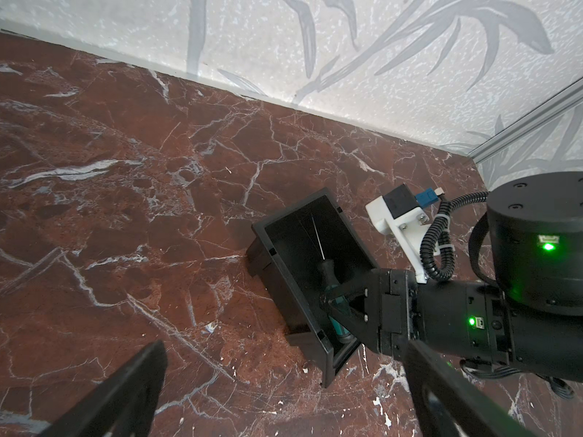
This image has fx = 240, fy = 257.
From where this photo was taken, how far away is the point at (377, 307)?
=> 21.5 cm.
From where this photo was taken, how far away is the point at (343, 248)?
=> 32.7 cm.
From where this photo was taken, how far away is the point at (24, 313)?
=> 21.2 cm.
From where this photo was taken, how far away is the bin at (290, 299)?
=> 26.4 cm.
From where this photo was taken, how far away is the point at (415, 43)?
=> 45.0 cm.
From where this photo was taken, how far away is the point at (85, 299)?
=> 23.3 cm.
